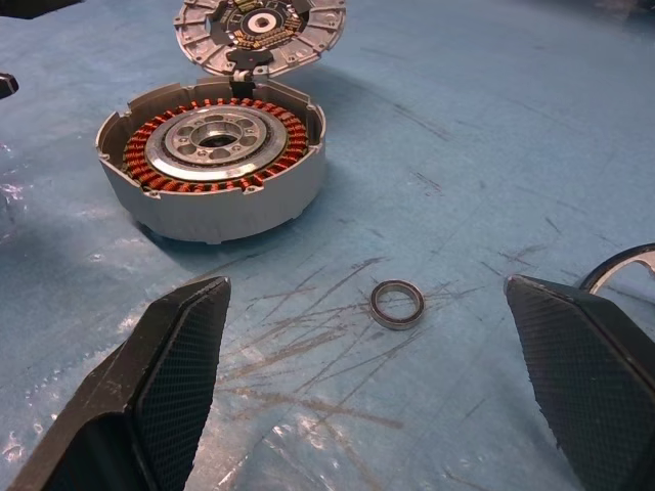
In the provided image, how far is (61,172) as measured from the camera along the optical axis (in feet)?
0.666

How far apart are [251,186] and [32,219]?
0.109m

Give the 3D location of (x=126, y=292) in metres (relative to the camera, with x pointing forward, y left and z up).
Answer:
(0.153, 0.076, -0.017)

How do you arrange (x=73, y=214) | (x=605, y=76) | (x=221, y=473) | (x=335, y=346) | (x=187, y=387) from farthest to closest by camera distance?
(x=605, y=76) → (x=73, y=214) → (x=335, y=346) → (x=221, y=473) → (x=187, y=387)

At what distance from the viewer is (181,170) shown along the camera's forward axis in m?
0.160

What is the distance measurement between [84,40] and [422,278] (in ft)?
1.032

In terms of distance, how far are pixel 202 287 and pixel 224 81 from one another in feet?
0.497

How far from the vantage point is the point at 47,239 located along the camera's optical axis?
170 mm

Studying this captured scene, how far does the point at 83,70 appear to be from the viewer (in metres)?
0.271

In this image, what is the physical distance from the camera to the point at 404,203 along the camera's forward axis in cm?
19.1

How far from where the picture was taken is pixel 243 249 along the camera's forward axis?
170mm

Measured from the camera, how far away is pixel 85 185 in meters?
0.196

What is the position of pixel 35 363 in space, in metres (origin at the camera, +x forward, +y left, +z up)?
(0.131, 0.096, -0.038)

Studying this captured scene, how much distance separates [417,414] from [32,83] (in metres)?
0.304

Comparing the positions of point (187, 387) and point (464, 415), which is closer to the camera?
point (187, 387)

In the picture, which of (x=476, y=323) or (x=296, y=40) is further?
(x=296, y=40)

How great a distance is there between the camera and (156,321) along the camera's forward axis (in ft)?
0.240

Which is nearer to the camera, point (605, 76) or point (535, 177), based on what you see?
point (535, 177)

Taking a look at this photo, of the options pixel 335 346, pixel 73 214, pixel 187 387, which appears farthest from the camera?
pixel 73 214

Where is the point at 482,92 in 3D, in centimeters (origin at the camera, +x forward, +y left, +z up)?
(26.3, -10.4, 10.2)

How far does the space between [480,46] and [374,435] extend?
30.4cm

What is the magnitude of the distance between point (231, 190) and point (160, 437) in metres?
0.093

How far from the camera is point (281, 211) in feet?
0.527
